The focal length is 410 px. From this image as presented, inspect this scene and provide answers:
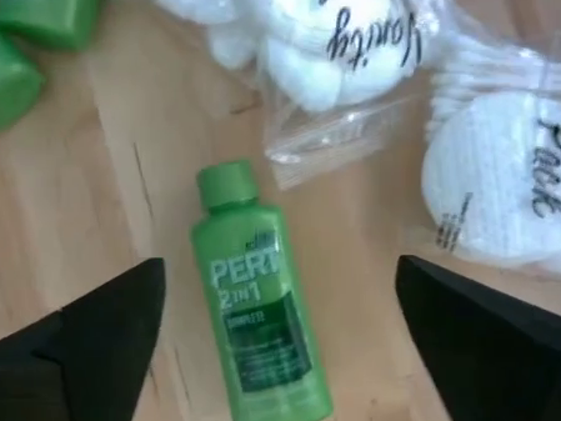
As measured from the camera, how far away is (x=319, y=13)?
0.136 metres

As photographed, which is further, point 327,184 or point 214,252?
point 327,184

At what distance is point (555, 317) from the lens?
0.074 metres

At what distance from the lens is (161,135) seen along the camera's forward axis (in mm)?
171

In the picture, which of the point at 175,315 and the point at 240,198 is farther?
the point at 175,315

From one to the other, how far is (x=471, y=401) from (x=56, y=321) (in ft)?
0.257

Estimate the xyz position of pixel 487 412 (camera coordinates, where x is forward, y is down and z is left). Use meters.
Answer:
(0.077, 0.037, -0.038)

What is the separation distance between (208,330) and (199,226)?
0.048 m

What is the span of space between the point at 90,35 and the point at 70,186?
0.067 m

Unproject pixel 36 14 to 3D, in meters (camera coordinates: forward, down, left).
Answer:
(0.148, -0.075, 0.093)

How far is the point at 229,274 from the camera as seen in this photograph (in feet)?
0.461

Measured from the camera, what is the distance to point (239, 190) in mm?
146

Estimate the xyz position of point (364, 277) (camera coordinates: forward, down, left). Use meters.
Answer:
(0.167, 0.027, -0.033)

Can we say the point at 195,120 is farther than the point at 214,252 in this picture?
Yes

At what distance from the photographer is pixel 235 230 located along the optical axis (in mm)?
142

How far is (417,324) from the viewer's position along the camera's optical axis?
0.098 meters

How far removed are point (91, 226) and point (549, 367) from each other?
0.532 feet

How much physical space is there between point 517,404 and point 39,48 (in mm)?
205

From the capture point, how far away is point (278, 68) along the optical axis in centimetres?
13.8

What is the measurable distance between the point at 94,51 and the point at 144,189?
0.215ft

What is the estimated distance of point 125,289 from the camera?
0.081 metres
